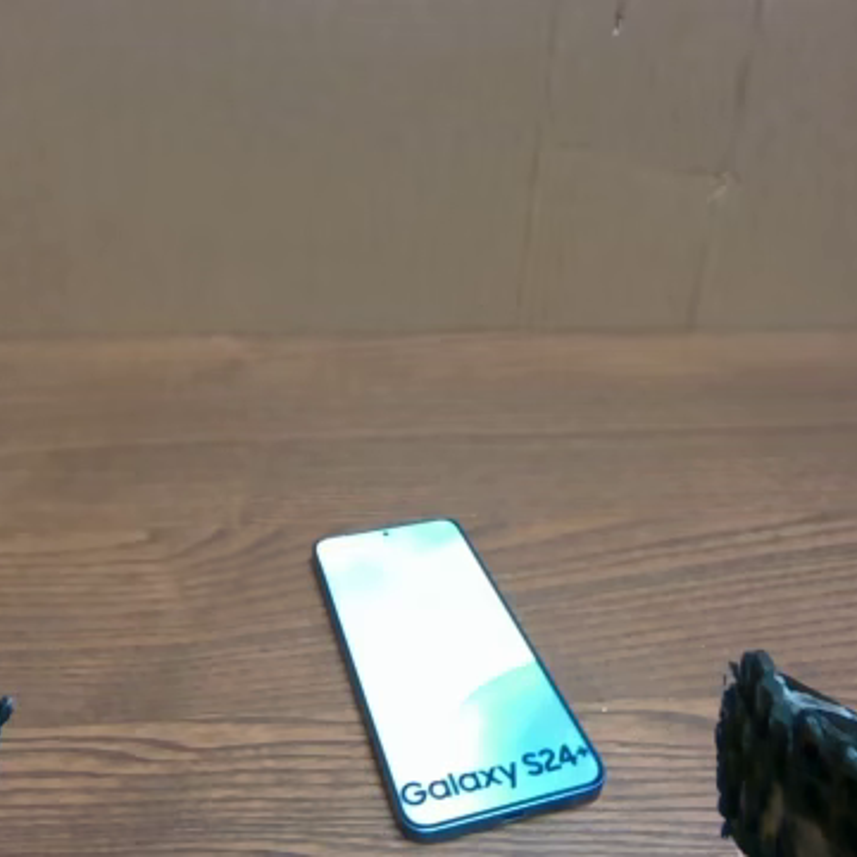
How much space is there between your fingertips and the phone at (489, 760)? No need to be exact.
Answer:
0.20 meters.
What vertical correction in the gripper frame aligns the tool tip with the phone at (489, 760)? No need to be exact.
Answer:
Down by 0.15 meters.
